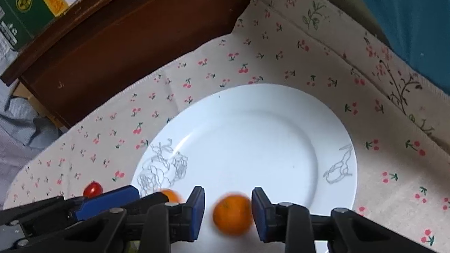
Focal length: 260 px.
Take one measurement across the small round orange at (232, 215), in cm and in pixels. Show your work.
Physical span ≈ 3.1 cm
Edge pixels: (229, 194), (235, 236)
Span in pixels = √((235 − 229)² + (236 − 194)²) = 42 px
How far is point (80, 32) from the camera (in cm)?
32.2
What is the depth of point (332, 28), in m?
0.20
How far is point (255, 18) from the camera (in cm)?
33.1
